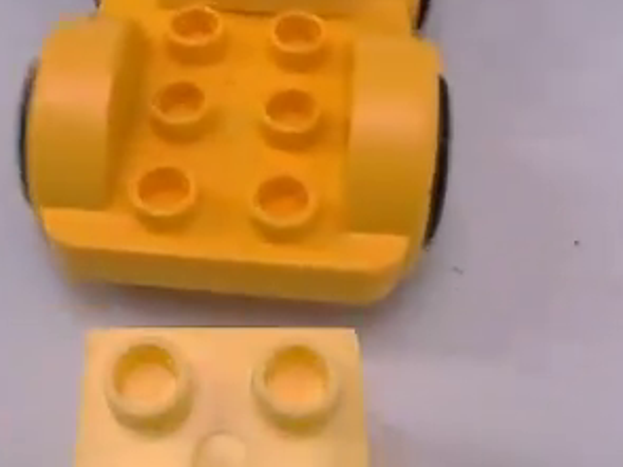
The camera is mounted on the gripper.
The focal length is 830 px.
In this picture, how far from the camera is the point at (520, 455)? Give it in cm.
12 cm
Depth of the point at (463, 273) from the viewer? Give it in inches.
5 in
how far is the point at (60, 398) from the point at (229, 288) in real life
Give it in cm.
3 cm
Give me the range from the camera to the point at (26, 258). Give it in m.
0.13 m
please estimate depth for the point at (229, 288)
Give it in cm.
12 cm
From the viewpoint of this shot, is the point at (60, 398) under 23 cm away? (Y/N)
Y
